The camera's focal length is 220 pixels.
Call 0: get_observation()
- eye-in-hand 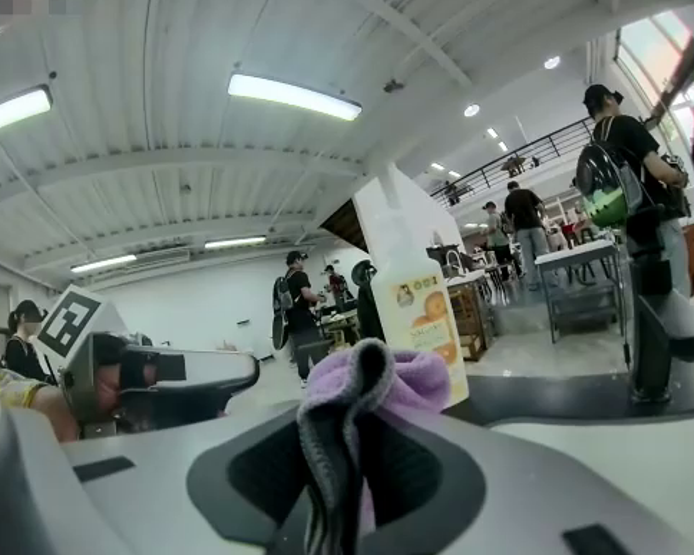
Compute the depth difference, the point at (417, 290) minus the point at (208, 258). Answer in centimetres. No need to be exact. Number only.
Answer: -380
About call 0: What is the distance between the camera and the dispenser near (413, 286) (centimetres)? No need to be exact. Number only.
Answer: 28
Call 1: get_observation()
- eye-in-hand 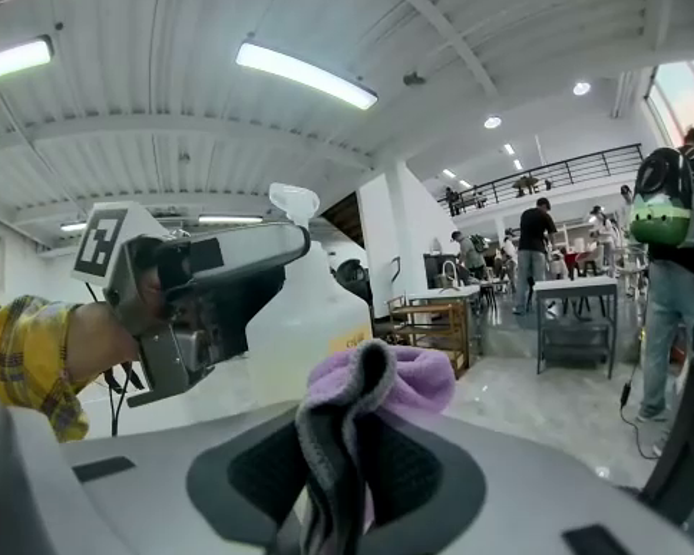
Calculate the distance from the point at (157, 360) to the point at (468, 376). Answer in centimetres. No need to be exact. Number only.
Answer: 222
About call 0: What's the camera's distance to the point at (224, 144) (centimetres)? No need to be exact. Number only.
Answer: 196
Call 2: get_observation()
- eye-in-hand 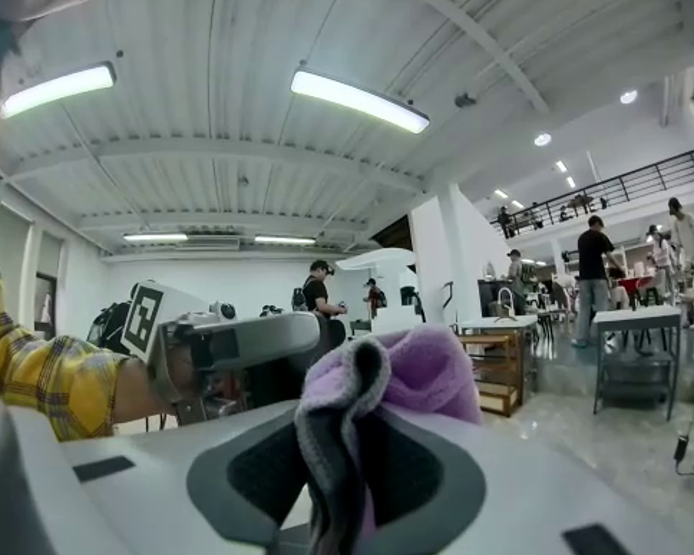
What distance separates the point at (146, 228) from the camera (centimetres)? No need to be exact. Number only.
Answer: 315
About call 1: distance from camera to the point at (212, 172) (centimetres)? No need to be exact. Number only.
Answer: 265
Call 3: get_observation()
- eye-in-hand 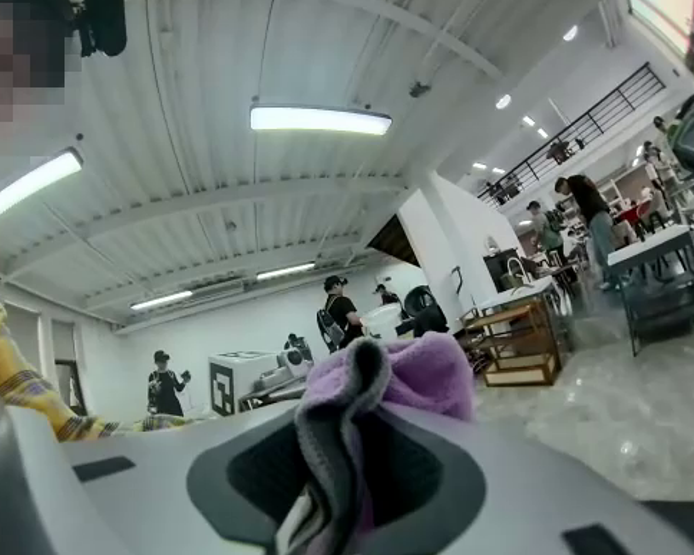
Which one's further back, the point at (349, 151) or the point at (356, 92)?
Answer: point at (349, 151)
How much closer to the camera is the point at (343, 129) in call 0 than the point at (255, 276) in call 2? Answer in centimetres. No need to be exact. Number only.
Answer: 211
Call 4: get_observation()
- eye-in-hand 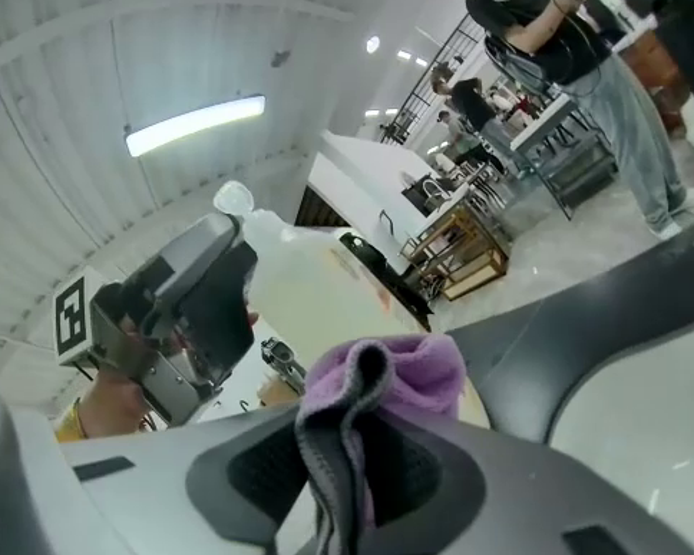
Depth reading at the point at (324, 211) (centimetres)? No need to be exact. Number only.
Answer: 459
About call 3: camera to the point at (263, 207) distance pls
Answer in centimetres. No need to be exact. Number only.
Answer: 266
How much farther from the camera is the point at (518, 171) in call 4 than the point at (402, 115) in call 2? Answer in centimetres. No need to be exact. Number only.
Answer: 67
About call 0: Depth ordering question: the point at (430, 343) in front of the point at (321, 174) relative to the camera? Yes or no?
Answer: yes
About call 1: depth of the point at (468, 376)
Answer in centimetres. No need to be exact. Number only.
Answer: 174
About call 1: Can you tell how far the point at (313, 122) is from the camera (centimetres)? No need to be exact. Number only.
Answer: 220
